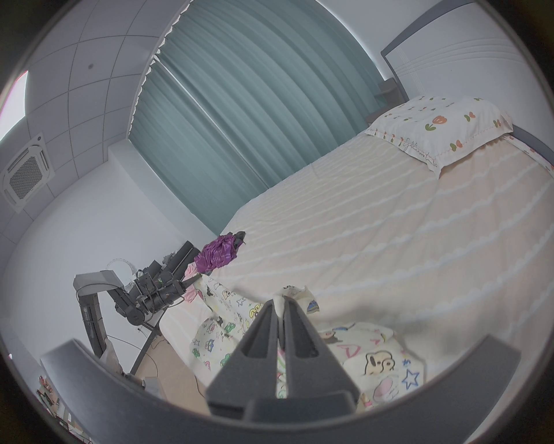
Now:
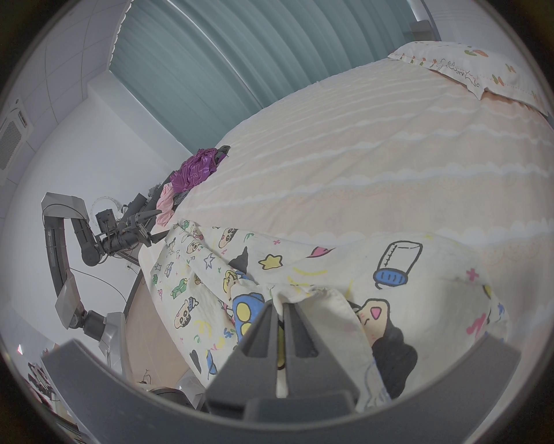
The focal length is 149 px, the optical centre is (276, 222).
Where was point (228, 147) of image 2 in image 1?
[244, 233]
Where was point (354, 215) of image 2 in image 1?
[339, 311]
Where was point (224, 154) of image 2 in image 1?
[241, 241]
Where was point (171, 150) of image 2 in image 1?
[185, 221]
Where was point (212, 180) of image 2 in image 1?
[235, 267]
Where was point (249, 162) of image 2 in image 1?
[267, 259]
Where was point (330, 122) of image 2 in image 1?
[324, 228]
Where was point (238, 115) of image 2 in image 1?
[245, 192]
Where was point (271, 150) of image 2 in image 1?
[283, 250]
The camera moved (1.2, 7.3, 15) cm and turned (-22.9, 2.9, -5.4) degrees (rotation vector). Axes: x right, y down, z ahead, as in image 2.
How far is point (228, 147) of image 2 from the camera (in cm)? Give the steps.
Match in image 1: (244, 233)
Lens distortion: too large to triangulate
Estimated depth ~ 69.6 cm
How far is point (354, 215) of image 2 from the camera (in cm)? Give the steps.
Match in image 1: (339, 311)
Lens distortion: too large to triangulate
Estimated depth ~ 14.1 cm
